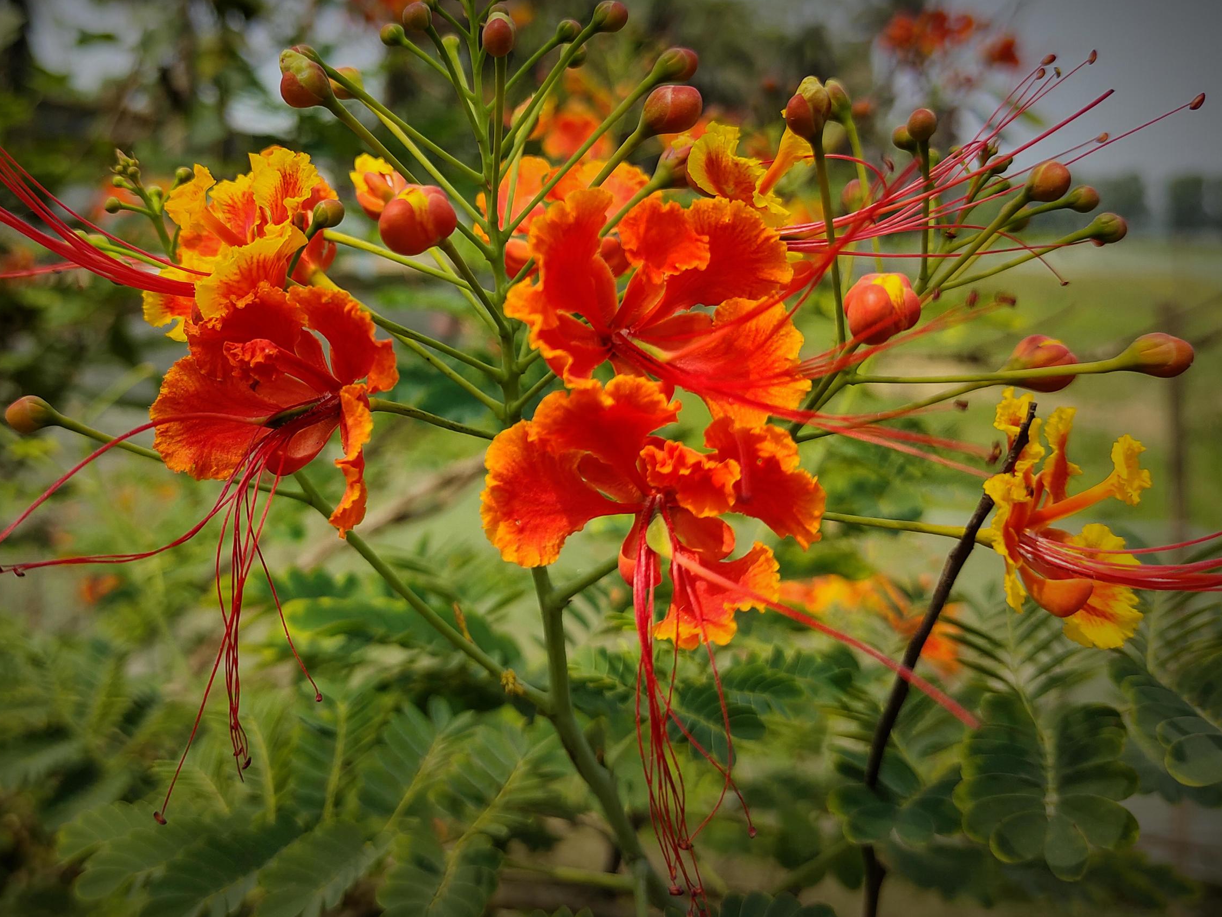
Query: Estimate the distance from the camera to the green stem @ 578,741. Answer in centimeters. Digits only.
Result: 15.9
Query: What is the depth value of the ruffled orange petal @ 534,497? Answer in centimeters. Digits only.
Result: 13.5
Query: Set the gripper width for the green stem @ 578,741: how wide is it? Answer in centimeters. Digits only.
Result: 0.4
